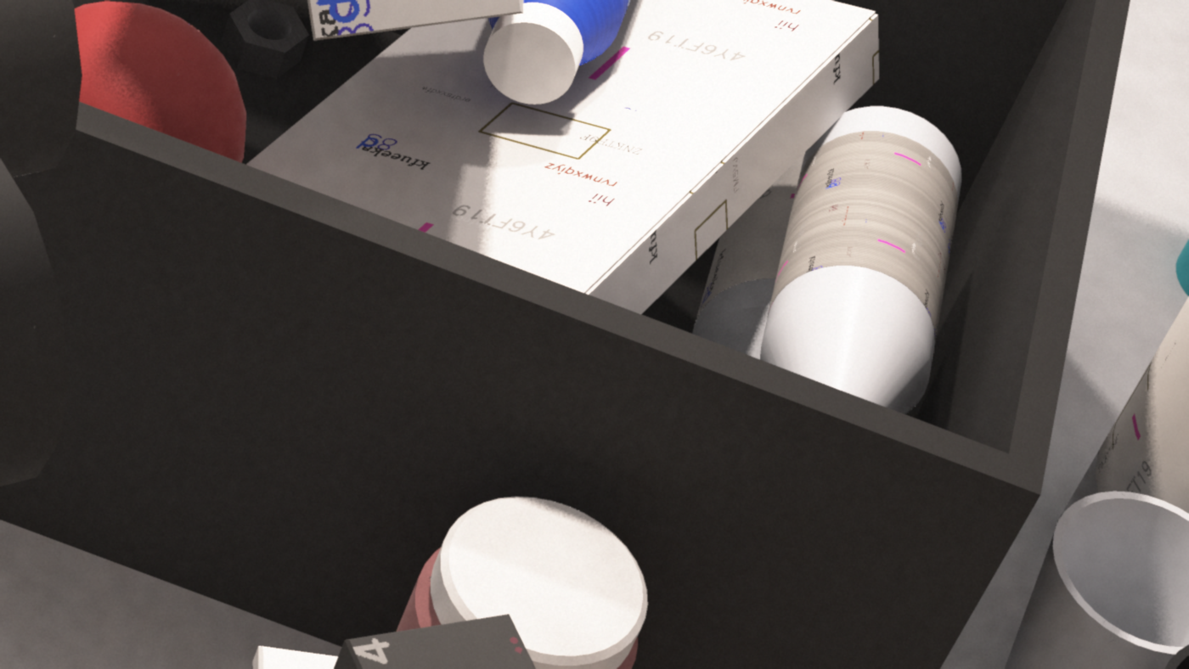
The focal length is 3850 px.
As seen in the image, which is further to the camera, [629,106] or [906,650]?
[629,106]

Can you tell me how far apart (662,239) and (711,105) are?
0.229 feet

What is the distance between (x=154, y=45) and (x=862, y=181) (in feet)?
0.787

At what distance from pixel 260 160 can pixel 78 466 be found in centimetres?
12.1

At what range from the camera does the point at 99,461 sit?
3.905 ft

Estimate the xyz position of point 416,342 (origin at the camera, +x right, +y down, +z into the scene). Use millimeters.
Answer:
(-52, 2, 1128)

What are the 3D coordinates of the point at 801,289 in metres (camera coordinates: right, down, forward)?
(0.065, -0.014, 1.217)

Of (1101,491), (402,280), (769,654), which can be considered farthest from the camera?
(1101,491)

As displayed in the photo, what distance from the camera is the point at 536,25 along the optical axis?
1.223 metres

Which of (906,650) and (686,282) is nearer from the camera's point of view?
(906,650)

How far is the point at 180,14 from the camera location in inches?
55.13

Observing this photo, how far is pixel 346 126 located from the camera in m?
1.258

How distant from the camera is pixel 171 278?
3.714 ft

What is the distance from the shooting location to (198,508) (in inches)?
47.05

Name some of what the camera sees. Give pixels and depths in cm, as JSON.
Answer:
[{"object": "book", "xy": [596, 148], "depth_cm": 123.7}]

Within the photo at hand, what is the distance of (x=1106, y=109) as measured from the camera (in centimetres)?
124.8

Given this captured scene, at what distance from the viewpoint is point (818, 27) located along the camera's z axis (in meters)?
1.292

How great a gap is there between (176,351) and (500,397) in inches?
3.92
